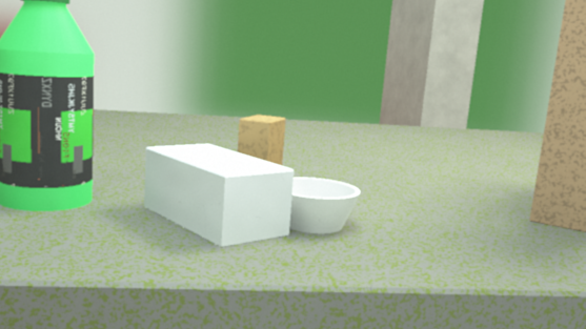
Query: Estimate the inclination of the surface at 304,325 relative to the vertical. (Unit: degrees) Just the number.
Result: 0
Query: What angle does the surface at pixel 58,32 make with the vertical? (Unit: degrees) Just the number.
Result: 32
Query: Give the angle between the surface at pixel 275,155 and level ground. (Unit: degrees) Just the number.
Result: 90
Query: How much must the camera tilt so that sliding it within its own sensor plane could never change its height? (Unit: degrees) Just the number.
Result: 79
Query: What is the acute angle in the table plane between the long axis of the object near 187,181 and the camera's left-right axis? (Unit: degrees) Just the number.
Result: 49
